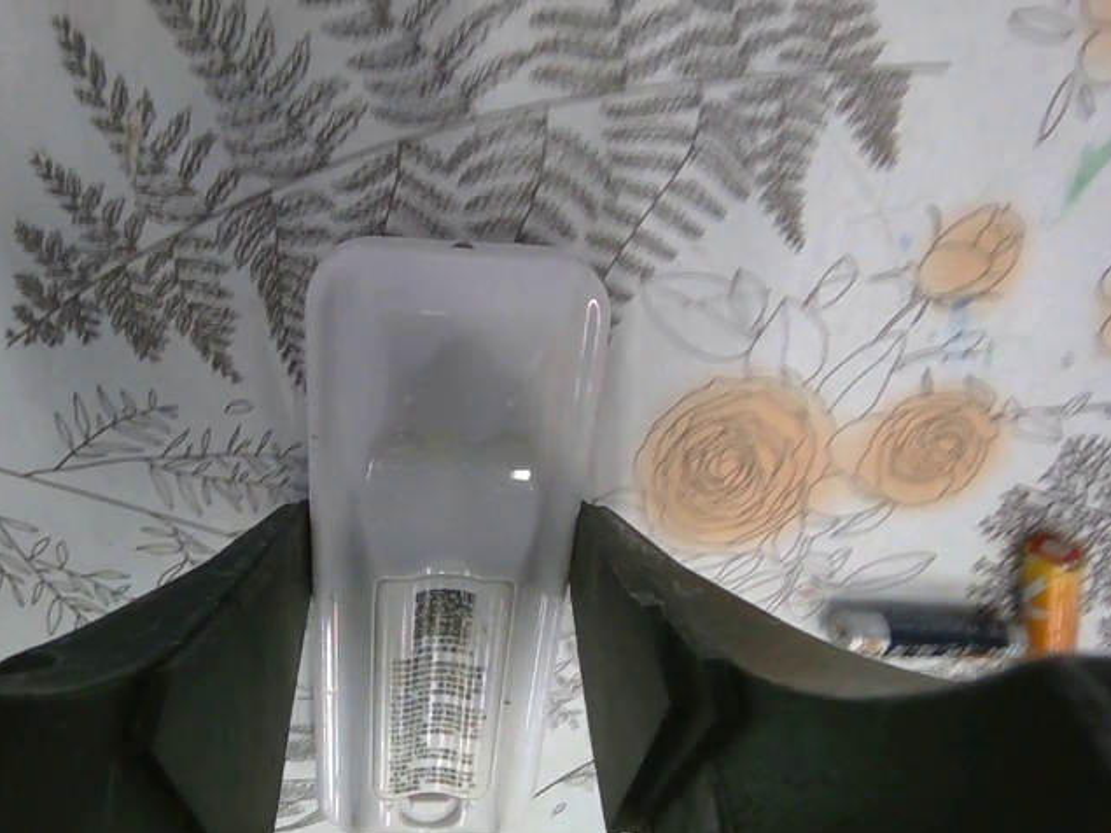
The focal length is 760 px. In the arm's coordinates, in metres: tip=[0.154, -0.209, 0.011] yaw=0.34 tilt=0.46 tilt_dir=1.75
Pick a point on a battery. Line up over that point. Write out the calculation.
Battery: at (903, 629)
Spot straight below the gripper: (450, 522)
Offset right in the image ≈ 0.100 m
Offset up in the image ≈ -0.030 m
Image right, in the arm's axes = (cos(yaw), sin(yaw)) = (cos(0.34), sin(0.34)) = (0.943, 0.333)
Image up, in the arm's axes = (-sin(yaw), cos(yaw)) = (-0.333, 0.943)
Move = offset right · image right + offset up · image up = 0.100 · (0.943, 0.333) + (-0.030) · (-0.333, 0.943) = (0.104, 0.005) m
Target = tip + move = (0.154, -0.209) + (0.104, 0.005) = (0.258, -0.204) m
Distance to move = √(0.104² + 0.005²) = 0.104 m
Lined up already (within 0.02 m)? 0.104 ≥ 0.02, so no
